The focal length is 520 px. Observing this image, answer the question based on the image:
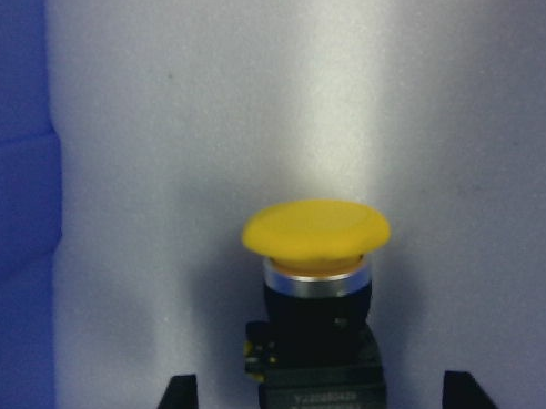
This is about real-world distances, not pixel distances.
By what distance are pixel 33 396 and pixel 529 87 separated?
173 millimetres

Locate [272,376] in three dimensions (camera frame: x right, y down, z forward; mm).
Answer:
(0, 45, 136)

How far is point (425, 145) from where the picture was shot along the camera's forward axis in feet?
0.505

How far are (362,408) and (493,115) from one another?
0.092 m

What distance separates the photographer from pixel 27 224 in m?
0.139

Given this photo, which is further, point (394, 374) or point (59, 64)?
point (394, 374)

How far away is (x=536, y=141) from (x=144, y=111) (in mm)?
117

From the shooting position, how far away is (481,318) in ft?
0.542

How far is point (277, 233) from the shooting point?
5.32 inches

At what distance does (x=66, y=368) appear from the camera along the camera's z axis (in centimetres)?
16.8

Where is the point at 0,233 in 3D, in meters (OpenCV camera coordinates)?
(-0.067, 0.007, 0.127)

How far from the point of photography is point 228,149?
0.505 feet

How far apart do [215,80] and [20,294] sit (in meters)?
0.081

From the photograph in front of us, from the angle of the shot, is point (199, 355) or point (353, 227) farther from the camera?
point (199, 355)

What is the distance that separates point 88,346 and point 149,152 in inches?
2.62

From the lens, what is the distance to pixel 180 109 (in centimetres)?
15.2

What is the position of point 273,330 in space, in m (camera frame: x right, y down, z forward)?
(0.000, 0.035, 0.142)

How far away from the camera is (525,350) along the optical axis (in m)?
0.167

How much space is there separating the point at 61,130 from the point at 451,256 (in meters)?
0.124

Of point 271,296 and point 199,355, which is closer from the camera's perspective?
point 271,296

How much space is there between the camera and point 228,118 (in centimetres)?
15.2
